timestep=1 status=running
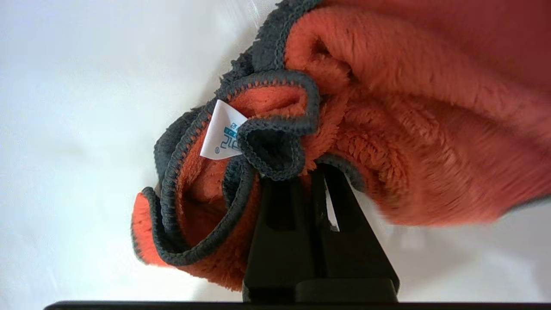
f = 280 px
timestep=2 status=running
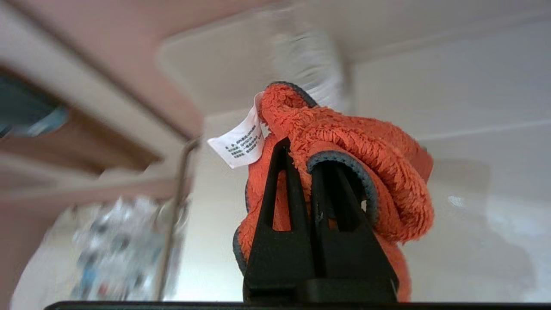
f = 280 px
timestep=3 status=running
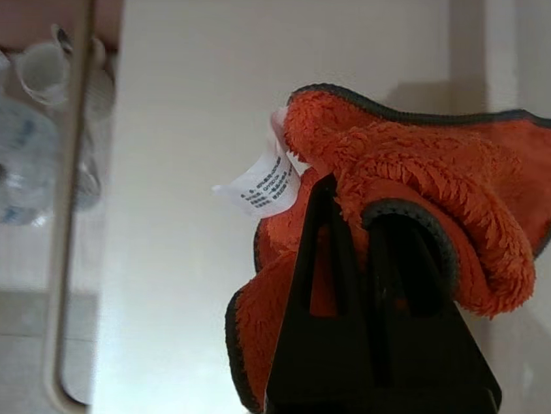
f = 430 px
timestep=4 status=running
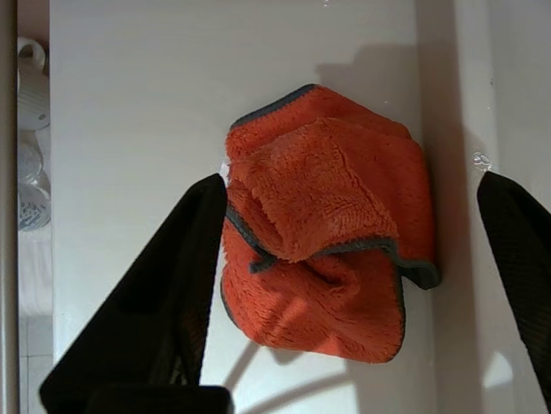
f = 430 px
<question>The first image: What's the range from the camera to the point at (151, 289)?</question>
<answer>16.5 cm</answer>
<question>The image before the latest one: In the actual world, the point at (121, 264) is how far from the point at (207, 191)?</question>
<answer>6.9 cm</answer>
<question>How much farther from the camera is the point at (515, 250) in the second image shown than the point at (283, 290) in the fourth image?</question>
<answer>5.1 cm</answer>
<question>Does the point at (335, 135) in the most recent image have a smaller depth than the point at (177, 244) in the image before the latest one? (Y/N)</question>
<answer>Y</answer>
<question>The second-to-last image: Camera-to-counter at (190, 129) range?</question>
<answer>27.6 cm</answer>
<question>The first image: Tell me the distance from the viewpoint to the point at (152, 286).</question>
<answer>16.4 cm</answer>
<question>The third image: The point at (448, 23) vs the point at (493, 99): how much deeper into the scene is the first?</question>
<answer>6.3 cm</answer>
